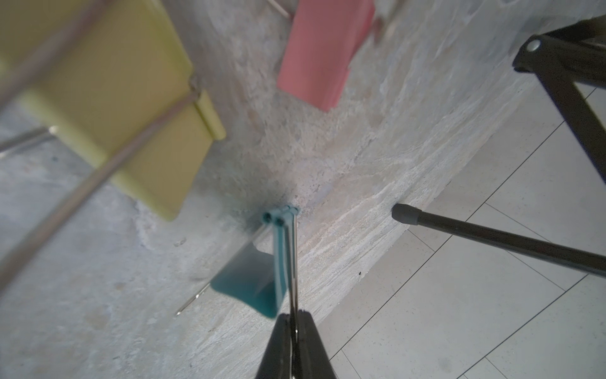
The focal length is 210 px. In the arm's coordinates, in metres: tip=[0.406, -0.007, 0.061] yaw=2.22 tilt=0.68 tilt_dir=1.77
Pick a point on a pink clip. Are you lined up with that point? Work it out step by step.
Pink clip: at (321, 55)
Going straight down, the gripper lands at: (248, 248)
Gap right in the picture ≈ 0.029 m
Gap up in the picture ≈ 0.089 m
Picture right, in the arm's axes = (cos(yaw), sin(yaw)) = (cos(2.22), sin(2.22)) = (-0.605, 0.797)
Picture up, in the arm's axes = (-sin(yaw), cos(yaw)) = (-0.797, -0.605)
Move = gap right * picture right + gap up * picture up = 0.029 * (-0.605, 0.797) + 0.089 * (-0.797, -0.605) = (-0.088, -0.031) m
New position = tip + move = (0.406, -0.007) + (-0.088, -0.031) = (0.318, -0.038) m
Distance to move = sqrt((-0.088)^2 + (-0.031)^2) = 0.093 m
Lined up (within 0.02 m)? 0.093 >= 0.02, so no
